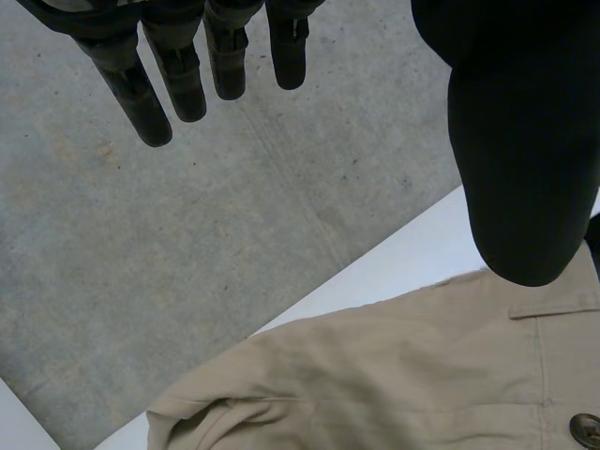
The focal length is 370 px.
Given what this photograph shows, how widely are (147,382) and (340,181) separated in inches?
19.98

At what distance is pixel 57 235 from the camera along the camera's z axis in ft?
1.94

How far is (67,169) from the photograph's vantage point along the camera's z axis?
59.4 centimetres

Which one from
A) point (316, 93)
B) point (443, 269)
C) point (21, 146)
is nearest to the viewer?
point (443, 269)

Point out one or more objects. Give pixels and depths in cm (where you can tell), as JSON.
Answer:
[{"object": "grey wall", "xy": [141, 262], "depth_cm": 62.9}, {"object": "button", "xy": [587, 428]}, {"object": "tan garment", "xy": [404, 376]}]

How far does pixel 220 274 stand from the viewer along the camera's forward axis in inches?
26.27

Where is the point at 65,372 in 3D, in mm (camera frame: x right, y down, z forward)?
(-388, 238, 600)

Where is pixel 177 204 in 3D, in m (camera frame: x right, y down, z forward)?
(-0.216, -0.041, 0.644)

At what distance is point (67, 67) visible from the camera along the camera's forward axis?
0.59m

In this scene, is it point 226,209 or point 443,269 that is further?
point 226,209

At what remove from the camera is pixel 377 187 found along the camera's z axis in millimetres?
751

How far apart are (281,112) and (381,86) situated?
0.719 ft

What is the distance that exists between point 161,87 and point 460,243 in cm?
54.9

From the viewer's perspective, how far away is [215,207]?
2.170 feet

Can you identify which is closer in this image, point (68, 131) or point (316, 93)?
point (68, 131)

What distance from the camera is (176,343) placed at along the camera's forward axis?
64.8cm

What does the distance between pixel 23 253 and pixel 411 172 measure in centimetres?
71.6

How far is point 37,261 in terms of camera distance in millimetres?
585
